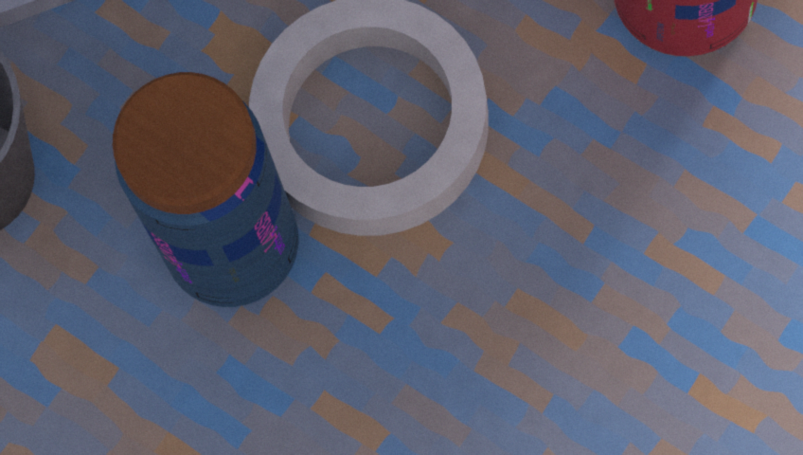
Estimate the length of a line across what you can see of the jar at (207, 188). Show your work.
Actual span ≈ 6.0 cm
Edge pixels: (144, 225), (269, 153)
Apparent span = √((269 − 144)² + (225 − 153)²) = 144 px
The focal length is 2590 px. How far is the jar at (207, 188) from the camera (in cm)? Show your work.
Depth = focal length × actual span ÷ apparent span = 2590 × 6.0 ÷ 144 = 107.9 cm
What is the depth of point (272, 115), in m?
1.16
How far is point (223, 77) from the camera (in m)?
1.19
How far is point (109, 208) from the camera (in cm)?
117.3
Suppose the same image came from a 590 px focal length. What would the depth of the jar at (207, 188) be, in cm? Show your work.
Depth = focal length × actual span ÷ apparent span = 590 × 6.0 ÷ 144 = 24.6 cm
